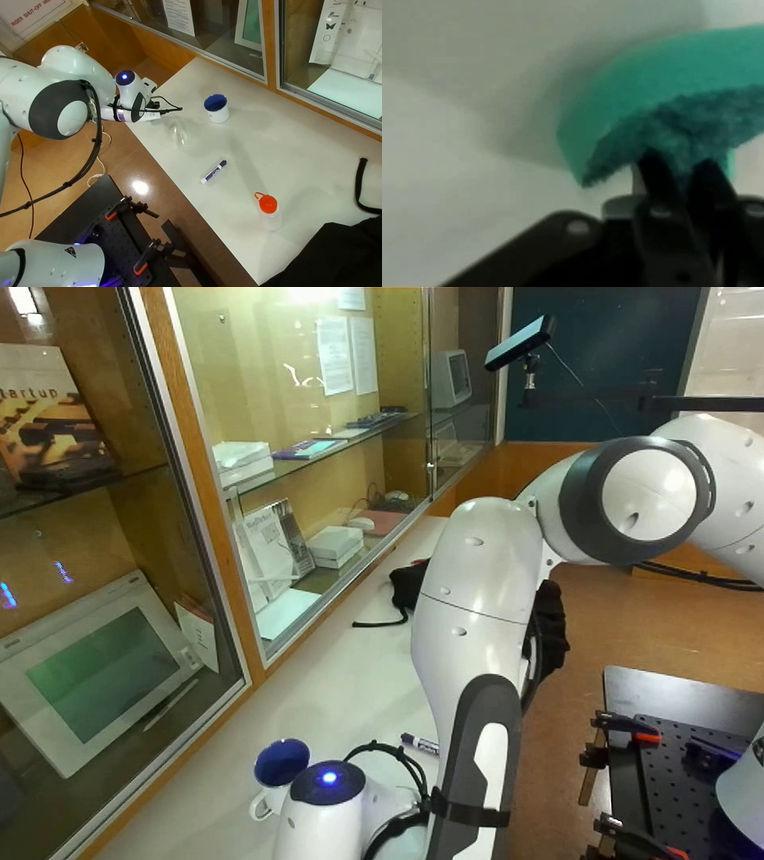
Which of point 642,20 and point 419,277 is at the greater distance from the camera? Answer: point 419,277
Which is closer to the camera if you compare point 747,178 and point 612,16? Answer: point 612,16
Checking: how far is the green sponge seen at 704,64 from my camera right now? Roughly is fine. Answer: approximately 0.13 m
